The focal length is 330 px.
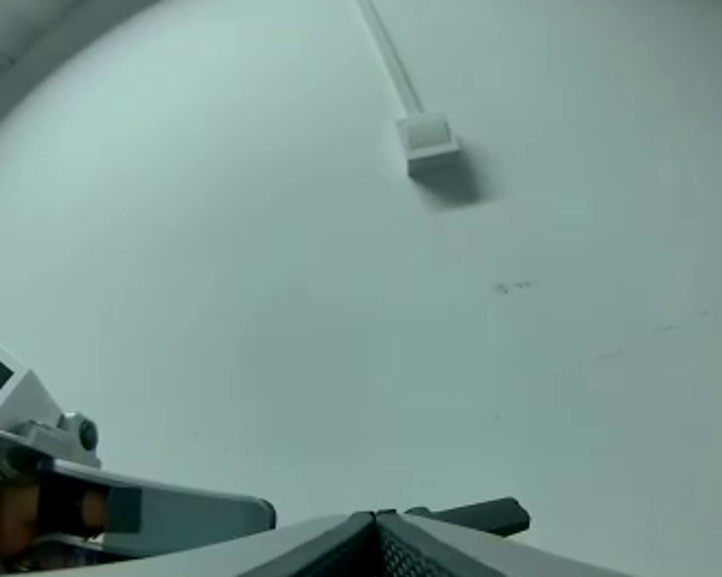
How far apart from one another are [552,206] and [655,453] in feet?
1.534

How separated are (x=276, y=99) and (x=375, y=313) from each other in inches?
18.23

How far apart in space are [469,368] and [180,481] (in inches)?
21.66

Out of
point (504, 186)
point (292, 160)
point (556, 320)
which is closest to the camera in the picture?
point (556, 320)

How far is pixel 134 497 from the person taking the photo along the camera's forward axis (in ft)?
0.316

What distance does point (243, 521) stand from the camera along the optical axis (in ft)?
0.342

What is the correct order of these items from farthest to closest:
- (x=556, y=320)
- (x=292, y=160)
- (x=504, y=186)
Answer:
(x=292, y=160)
(x=504, y=186)
(x=556, y=320)

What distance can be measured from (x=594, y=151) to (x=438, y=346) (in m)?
0.461

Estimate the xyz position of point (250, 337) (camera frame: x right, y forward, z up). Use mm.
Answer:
(-184, 531, -79)

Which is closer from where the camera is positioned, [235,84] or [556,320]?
[556,320]

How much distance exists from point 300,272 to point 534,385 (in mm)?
416

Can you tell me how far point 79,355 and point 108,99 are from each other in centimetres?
64.3

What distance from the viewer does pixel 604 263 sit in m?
0.477

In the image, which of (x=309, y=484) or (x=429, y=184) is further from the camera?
(x=429, y=184)

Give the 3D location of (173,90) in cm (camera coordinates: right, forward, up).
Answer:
(-42.3, 66.5, 46.0)

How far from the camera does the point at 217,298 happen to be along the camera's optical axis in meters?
0.553

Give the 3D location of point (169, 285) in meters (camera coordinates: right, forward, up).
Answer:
(-0.353, 0.572, 0.014)

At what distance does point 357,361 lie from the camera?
1.641 feet

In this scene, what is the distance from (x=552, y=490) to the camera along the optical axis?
41.9cm

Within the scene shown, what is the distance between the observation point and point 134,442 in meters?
0.528

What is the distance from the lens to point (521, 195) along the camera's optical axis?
1.694 ft

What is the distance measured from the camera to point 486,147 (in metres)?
0.539
